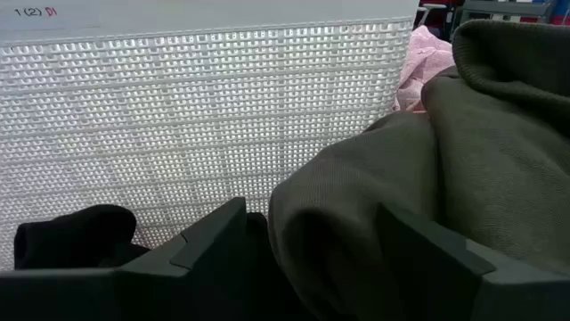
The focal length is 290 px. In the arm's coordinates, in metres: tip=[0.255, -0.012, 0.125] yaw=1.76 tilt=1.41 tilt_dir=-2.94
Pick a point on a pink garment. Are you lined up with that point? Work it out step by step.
Pink garment: pixel (430, 56)
Going straight down, the gripper lands at: (313, 211)
Error right in the image ~ 0.197 m
Error up in the image ~ 0.350 m
Image right, in the arm's axes = (cos(yaw), sin(yaw)) = (cos(1.76), sin(1.76)) = (-0.188, 0.982)
Image up, in the arm's axes = (-sin(yaw), cos(yaw)) = (-0.982, -0.188)
Move = error right * image right + error up * image up = 0.197 * (-0.188, 0.982) + 0.350 * (-0.982, -0.188) = (-0.381, 0.128) m
New position = tip + move = (0.255, -0.012) + (-0.381, 0.128) = (-0.126, 0.116) m
Length of the move = sqrt((-0.381)**2 + 0.128**2) = 0.402 m
Lined up (within 0.02 m)? 0.402 >= 0.02, so no
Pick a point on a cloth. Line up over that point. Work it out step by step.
Cloth: pixel (414, 177)
Going straight down, the gripper lands at: (313, 211)
Error right in the image ~ 0.042 m
Error up in the image ~ 0.011 m
Image right, in the arm's axes = (cos(yaw), sin(yaw)) = (cos(1.76), sin(1.76)) = (-0.188, 0.982)
Image up, in the arm's axes = (-sin(yaw), cos(yaw)) = (-0.982, -0.188)
Move = error right * image right + error up * image up = 0.042 * (-0.188, 0.982) + 0.011 * (-0.982, -0.188) = (-0.019, 0.039) m
New position = tip + move = (0.255, -0.012) + (-0.019, 0.039) = (0.236, 0.027) m
Length of the move = sqrt((-0.019)**2 + 0.039**2) = 0.043 m
Lined up before moving (within 0.02 m)? 0.043 >= 0.02, so no
